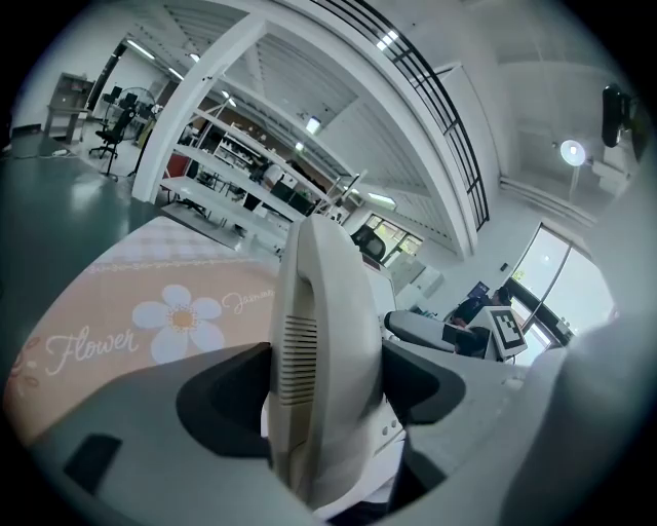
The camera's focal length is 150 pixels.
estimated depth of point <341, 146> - 3.25 metres
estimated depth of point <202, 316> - 0.26 metres
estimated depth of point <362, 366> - 0.07 metres
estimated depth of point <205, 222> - 1.93 metres
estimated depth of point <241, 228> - 2.54 metres
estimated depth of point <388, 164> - 2.70 metres
